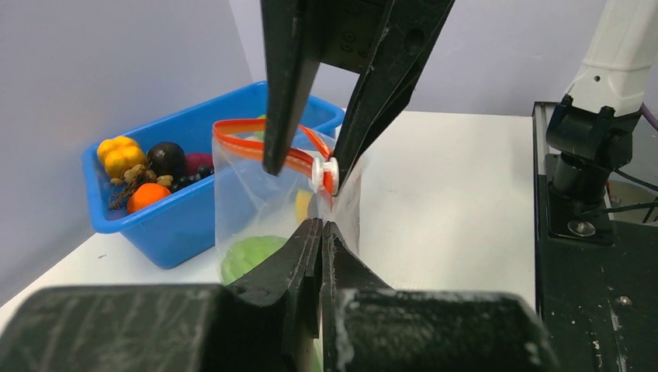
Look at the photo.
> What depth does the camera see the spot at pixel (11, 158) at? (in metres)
0.517 m from the camera.
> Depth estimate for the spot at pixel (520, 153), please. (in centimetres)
Looks like 60.0 cm.
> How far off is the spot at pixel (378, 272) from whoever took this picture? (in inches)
17.4 in from the camera.
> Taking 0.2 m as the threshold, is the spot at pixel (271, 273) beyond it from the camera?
No
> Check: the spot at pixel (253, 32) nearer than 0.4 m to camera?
No
